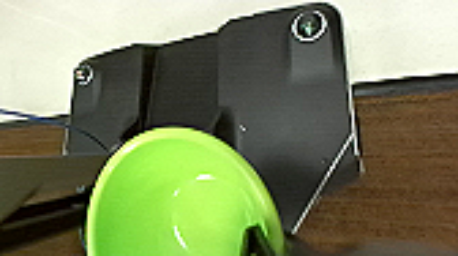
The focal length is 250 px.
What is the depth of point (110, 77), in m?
0.59
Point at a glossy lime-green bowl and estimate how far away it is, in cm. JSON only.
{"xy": [181, 197], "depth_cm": 17.9}
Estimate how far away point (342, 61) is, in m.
0.40
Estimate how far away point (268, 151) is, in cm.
41.6
